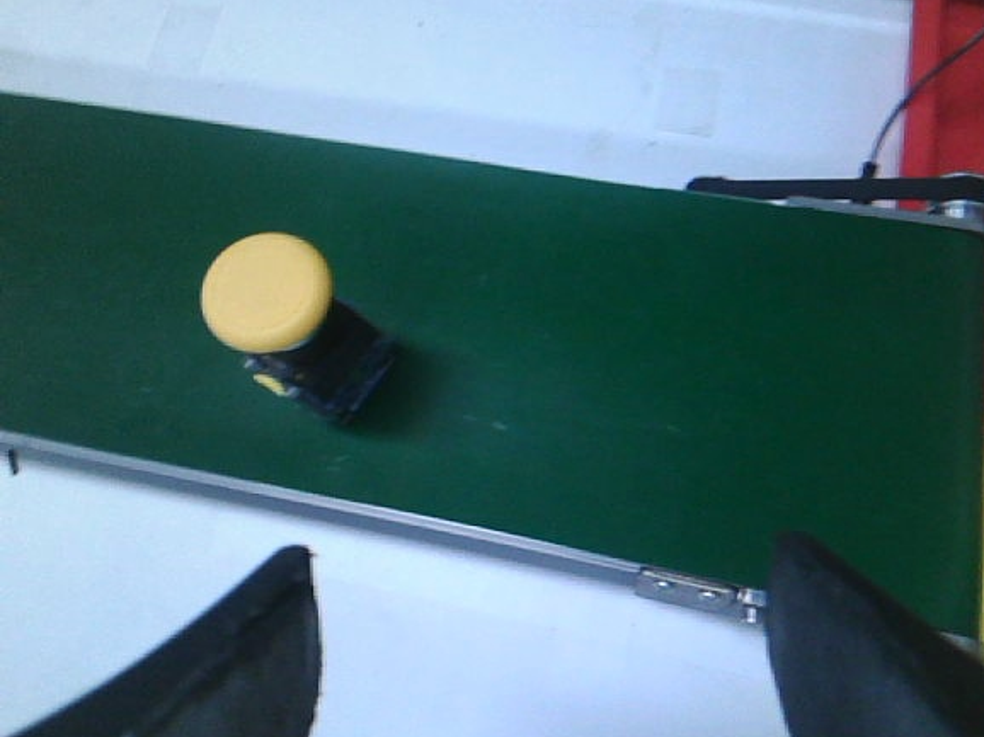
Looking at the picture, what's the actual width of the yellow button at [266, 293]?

I'd estimate 3.7 centimeters.

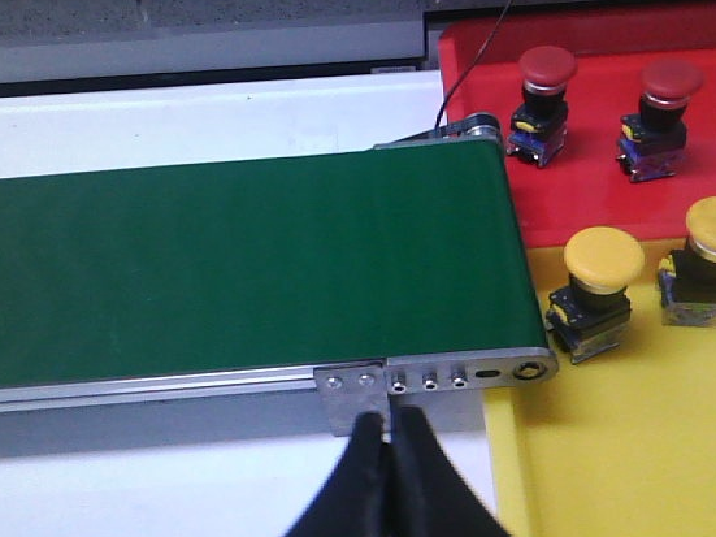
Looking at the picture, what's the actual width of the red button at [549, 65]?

I'd estimate 3.5 centimeters.

